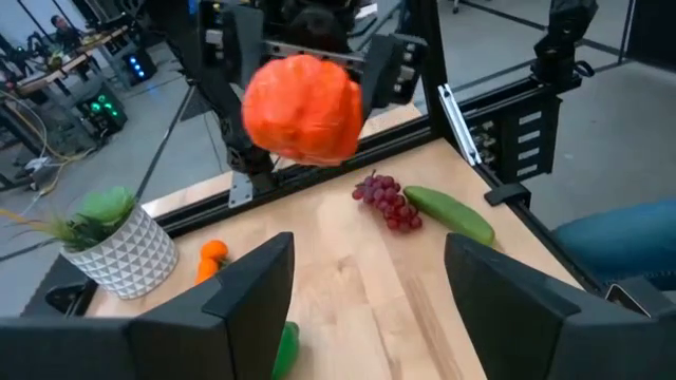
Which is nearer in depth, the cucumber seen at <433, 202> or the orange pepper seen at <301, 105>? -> The orange pepper
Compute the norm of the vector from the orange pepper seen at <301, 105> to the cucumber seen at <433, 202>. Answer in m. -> 0.354 m
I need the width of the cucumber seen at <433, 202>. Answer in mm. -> 37 mm
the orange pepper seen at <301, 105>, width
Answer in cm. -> 7.4 cm
